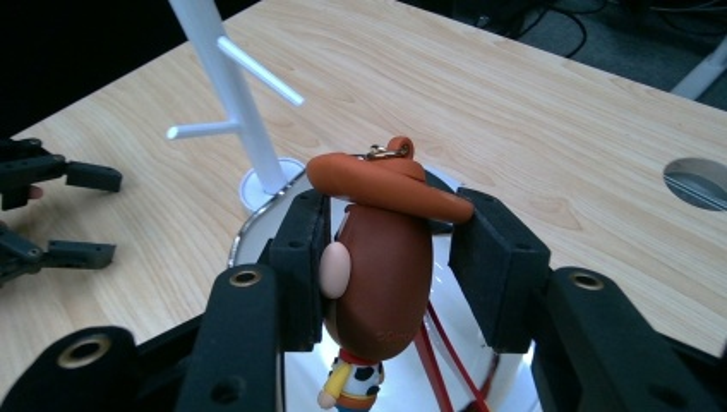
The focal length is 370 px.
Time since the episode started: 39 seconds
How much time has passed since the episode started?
39 seconds
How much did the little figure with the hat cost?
The photo can't show what the figure cost, so I can't tell.
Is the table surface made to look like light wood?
Yes, the table has a light wood-grain surface.
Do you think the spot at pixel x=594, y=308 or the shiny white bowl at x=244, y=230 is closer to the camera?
the spot at pixel x=594, y=308
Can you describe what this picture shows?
A black gripper holds a small cowboy-hatted figure above a white dish on a wood-grain table, with a white pegged stand behind it and another black gripper off to the left.
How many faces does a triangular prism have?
Five faces
